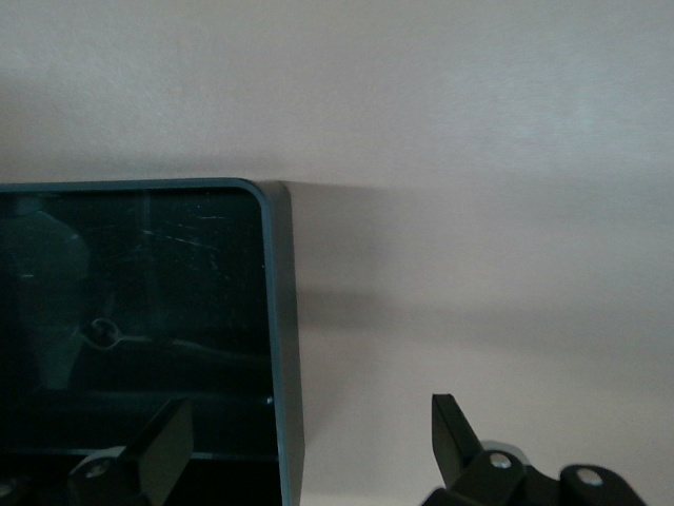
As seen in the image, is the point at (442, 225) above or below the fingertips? above
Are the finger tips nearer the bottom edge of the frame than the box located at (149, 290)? yes
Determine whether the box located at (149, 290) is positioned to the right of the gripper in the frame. no
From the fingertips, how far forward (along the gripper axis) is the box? 12.4 cm
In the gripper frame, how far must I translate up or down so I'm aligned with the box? up 2.1 cm
